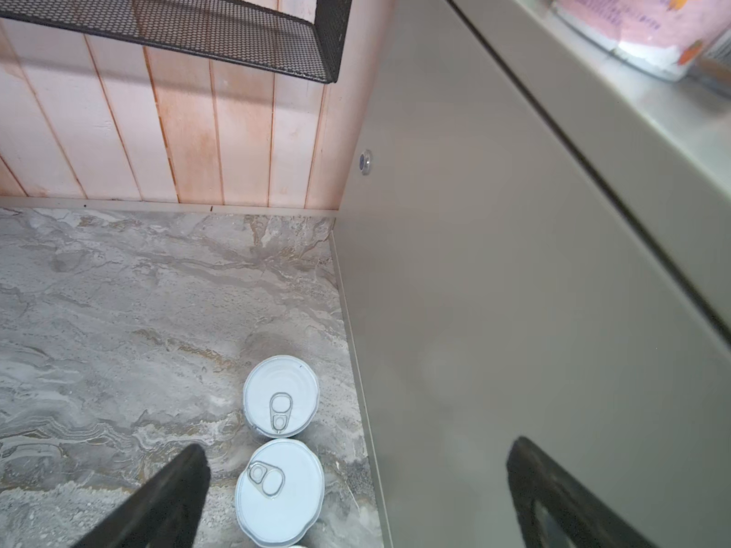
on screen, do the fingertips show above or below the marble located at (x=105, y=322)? below
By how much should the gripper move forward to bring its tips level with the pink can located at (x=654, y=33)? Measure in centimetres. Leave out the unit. 10
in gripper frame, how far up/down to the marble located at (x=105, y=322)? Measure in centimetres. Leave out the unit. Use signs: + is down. 11
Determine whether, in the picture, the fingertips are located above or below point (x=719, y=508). above
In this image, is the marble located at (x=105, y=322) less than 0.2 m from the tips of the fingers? no
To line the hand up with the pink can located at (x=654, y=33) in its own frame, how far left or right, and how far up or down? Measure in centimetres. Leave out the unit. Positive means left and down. [-13, -12]
